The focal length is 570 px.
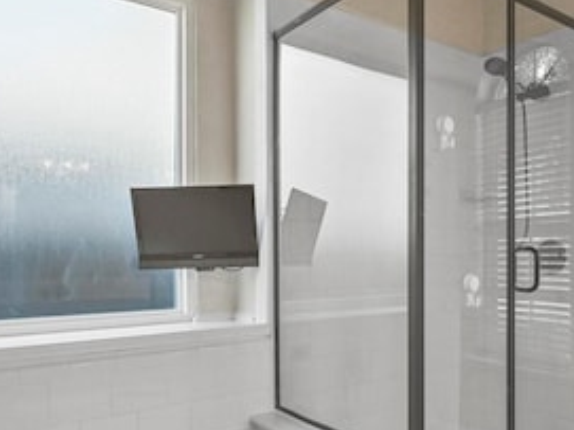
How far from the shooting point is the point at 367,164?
201cm

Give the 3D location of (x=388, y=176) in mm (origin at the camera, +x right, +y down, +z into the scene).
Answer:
(347, -122, 1899)

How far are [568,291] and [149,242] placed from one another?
5.62 feet

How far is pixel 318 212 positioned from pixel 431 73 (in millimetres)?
644

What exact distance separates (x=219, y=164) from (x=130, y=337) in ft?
2.79

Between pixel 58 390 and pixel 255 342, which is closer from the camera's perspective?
pixel 58 390

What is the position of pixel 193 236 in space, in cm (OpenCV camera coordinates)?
(-35, 9, 226)

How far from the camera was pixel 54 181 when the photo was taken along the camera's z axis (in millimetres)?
2226

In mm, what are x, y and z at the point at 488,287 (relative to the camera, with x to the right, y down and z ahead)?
(771, 278, 2094)

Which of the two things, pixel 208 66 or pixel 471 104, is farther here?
pixel 208 66

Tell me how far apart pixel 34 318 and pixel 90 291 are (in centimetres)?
22

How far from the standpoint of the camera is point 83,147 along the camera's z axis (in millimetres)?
2296

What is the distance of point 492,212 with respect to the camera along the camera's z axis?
6.85 feet

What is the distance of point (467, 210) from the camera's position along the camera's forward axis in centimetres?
205

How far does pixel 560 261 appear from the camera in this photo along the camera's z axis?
2250mm

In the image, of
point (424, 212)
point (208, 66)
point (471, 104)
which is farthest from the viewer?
point (208, 66)

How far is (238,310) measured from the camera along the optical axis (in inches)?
98.3

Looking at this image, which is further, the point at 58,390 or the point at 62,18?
the point at 62,18

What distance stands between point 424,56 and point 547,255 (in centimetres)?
99

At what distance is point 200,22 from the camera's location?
2538mm

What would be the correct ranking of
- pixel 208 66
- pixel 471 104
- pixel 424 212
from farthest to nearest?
pixel 208 66 → pixel 471 104 → pixel 424 212

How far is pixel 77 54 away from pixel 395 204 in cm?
137

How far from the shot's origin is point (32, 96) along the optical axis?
2.21 meters
